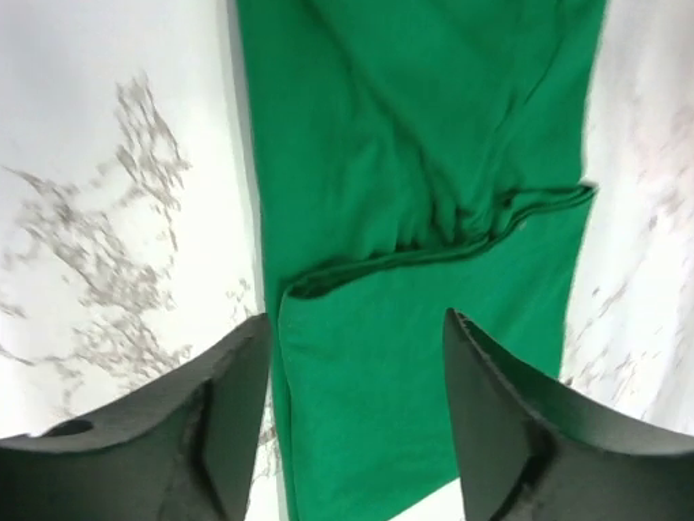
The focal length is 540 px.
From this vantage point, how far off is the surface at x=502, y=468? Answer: About 0.088 metres from the camera.
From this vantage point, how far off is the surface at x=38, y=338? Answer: About 0.206 metres from the camera.
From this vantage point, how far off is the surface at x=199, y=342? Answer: About 0.244 metres from the camera.
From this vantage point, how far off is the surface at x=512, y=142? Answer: About 0.291 metres from the camera.
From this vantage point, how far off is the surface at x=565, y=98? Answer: About 0.299 metres from the camera.
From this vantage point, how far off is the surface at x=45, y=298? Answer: About 0.202 metres from the camera.
